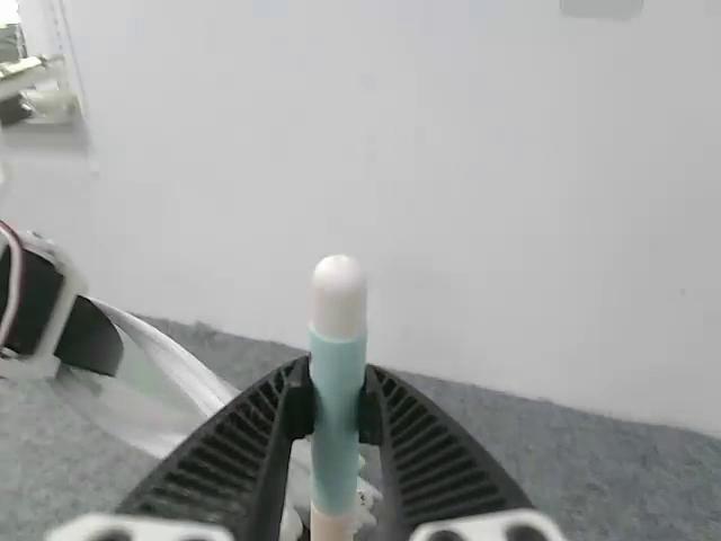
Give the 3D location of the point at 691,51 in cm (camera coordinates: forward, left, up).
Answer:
(39.5, -24.9, 17.1)

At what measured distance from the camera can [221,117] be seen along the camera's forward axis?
1.813ft

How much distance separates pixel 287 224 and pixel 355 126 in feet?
0.460

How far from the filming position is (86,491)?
413mm

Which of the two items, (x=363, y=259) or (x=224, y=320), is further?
(x=224, y=320)

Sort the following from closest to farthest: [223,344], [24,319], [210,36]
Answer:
[24,319] → [210,36] → [223,344]

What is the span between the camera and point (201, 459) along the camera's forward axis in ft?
0.292

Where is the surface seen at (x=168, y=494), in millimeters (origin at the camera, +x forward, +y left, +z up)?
(80, 32, -35)

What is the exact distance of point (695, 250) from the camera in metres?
0.453

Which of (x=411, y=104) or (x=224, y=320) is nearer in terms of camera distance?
(x=411, y=104)

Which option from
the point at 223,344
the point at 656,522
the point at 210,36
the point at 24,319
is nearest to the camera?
the point at 24,319

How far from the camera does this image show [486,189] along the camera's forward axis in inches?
19.16

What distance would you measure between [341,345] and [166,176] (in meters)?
0.568

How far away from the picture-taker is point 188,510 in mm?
77

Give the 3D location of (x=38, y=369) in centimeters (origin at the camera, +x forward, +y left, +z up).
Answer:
(18.2, 11.9, -3.5)

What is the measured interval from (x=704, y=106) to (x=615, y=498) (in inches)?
13.06

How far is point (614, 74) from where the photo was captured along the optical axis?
0.418m

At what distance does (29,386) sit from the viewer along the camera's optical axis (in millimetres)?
545

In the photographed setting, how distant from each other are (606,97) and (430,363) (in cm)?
32.4

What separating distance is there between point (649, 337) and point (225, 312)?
48.7 centimetres

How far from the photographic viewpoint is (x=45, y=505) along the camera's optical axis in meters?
0.397

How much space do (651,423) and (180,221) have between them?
57.6 centimetres

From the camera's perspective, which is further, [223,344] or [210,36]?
[223,344]
